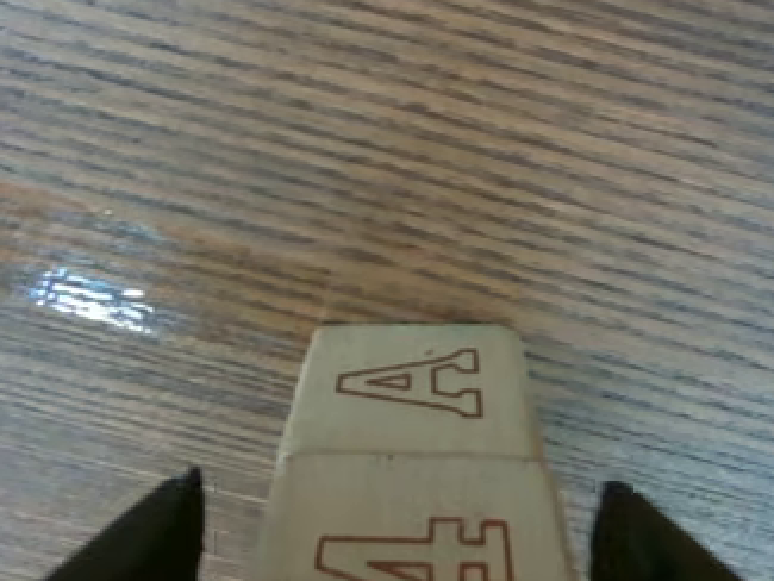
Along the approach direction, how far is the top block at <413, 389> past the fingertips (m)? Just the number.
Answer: 0.008
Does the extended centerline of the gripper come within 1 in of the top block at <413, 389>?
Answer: Yes.
